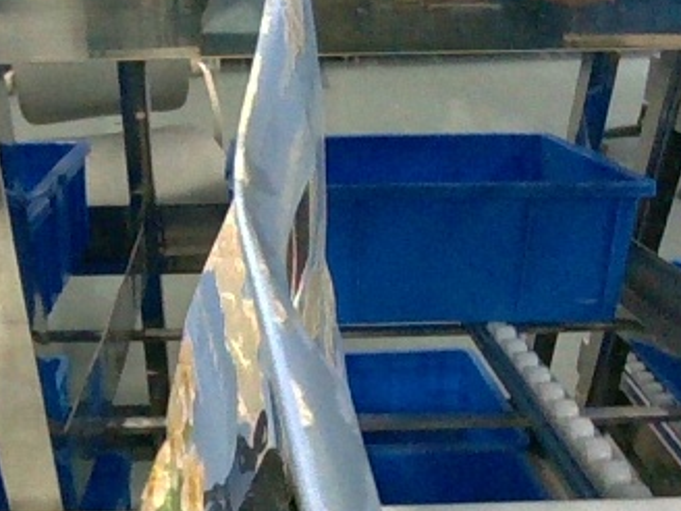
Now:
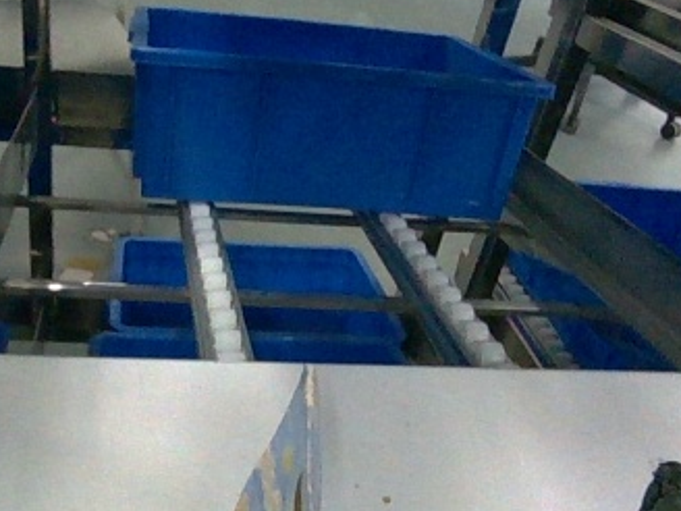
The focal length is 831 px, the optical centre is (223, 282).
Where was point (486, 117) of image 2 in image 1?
[588, 219]
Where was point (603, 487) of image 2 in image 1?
out of view
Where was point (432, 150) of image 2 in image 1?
[535, 257]
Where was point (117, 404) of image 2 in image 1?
out of view
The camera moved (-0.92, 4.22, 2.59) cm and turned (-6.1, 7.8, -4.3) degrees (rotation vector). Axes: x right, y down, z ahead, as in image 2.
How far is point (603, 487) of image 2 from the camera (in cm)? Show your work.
Match in image 1: out of view, so can't triangulate
Depth by eye: about 50.6 cm
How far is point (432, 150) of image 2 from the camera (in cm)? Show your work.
Match in image 1: (535, 257)
Lens distortion: small
Corrected for the turn = (535, 257) rotated by (6.1, -7.8, 4.3) degrees = (417, 189)
Disparity in y = 189 - 150 = 39 px
Pixels from centre = 189 - 282 = -93 px
Depth = (focal length * move down - pixels from centre * move ahead) / disparity = (831 * 4.22 - (-93) * 2.59) / 39 = (3506.82 - (-240.87)) / 39 = 3747.69 / 39 = 96.1 cm
